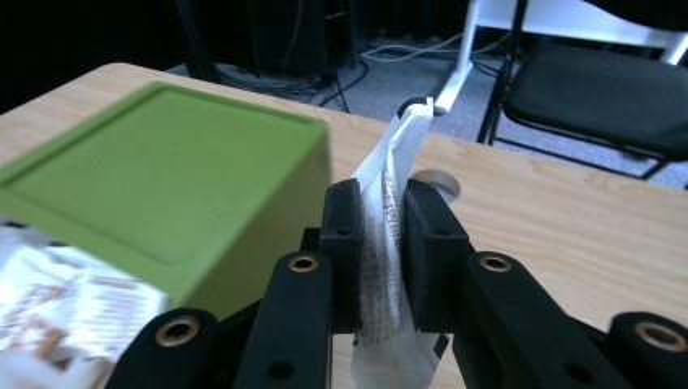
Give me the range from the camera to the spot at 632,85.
0.781 m

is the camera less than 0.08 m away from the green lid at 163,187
no

